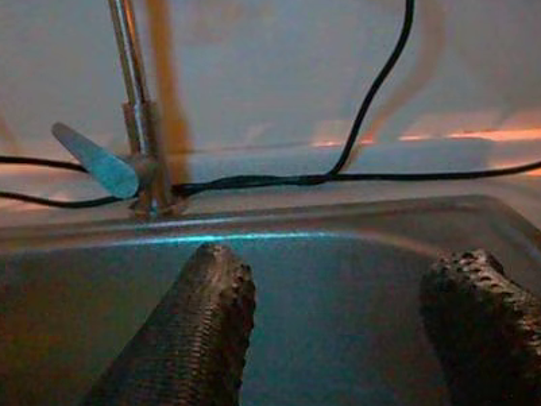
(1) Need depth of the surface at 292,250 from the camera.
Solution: 377 mm
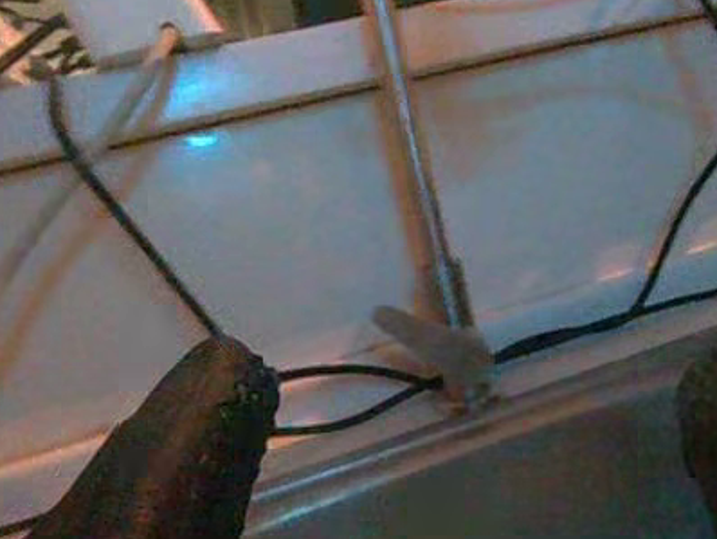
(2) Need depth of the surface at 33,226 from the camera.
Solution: 411 mm
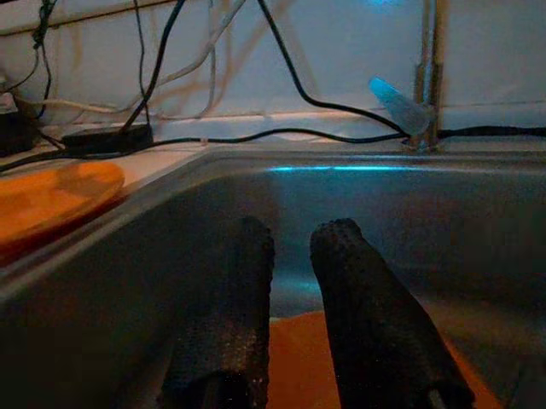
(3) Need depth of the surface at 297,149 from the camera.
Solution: 425 mm
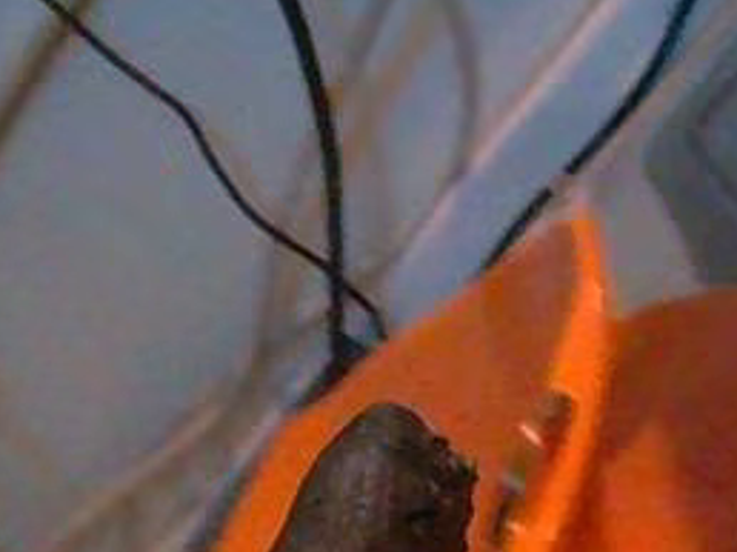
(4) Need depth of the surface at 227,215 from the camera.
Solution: 494 mm
